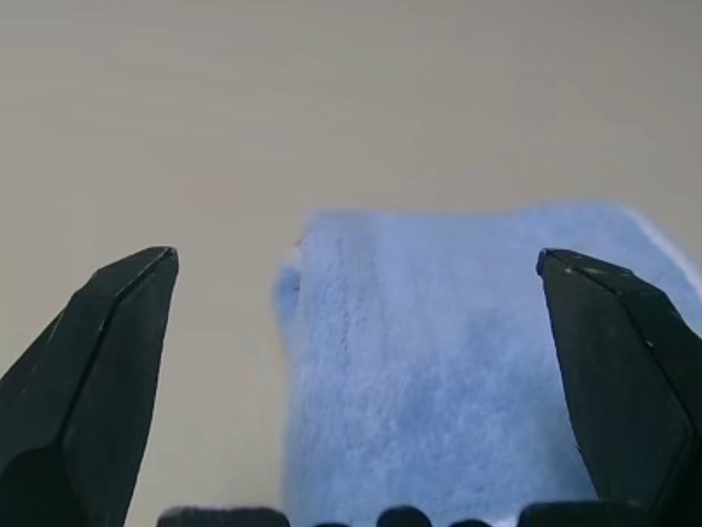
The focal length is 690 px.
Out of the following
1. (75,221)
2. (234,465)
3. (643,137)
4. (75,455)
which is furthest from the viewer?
(643,137)

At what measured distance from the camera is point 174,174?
0.338 metres

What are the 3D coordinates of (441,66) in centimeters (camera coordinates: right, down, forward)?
(6.6, -14.4, 50.0)

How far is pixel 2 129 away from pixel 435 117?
10.07 inches

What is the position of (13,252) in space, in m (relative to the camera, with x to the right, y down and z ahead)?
(-0.141, -0.004, 0.273)

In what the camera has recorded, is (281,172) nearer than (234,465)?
No

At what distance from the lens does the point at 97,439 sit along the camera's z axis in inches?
3.39

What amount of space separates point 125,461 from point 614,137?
394 mm

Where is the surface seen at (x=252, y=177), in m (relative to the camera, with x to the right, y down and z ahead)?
(-0.050, -0.043, 0.342)

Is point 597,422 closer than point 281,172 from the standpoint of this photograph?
Yes

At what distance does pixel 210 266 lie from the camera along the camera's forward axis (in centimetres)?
27.9

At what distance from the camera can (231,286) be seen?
270 mm

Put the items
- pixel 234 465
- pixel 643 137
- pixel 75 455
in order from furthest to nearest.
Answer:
1. pixel 643 137
2. pixel 234 465
3. pixel 75 455

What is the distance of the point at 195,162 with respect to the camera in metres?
0.350

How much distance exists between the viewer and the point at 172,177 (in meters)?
0.334

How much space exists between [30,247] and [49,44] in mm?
271

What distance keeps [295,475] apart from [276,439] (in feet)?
0.049

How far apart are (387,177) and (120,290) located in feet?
0.872

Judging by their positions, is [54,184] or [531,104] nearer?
[54,184]

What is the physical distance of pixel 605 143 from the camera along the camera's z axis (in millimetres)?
418

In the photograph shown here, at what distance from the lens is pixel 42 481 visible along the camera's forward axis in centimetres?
7.5

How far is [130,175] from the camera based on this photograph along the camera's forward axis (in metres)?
0.332

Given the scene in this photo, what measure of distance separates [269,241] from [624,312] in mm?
212
